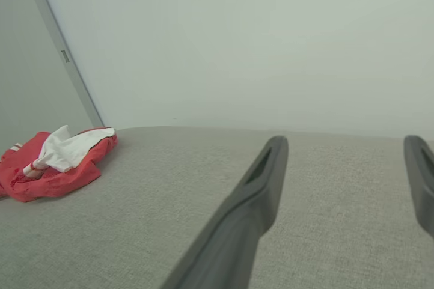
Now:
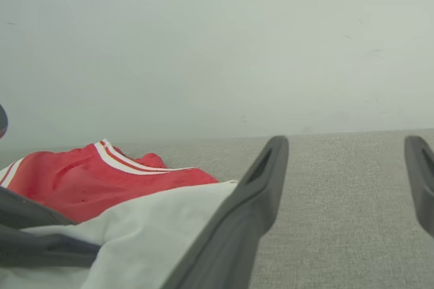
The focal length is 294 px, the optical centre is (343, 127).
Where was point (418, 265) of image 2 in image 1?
out of view
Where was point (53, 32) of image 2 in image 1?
[259, 40]
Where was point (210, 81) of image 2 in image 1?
[373, 86]
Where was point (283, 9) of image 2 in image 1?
out of view
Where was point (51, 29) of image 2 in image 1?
[259, 38]
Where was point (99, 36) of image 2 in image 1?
[292, 45]
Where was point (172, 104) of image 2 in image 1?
[338, 104]
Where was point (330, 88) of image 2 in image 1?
out of view
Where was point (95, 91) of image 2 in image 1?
[281, 88]
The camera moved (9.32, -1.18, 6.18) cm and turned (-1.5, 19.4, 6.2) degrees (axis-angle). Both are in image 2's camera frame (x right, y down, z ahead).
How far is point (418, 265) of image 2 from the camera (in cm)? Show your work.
Match in image 1: out of view, so can't triangulate
Depth by eye ≈ 21.7 cm
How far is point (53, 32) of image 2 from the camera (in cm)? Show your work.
Match in image 1: (259, 40)
Lens distortion: too large to triangulate
Depth by eye ≈ 50.4 cm
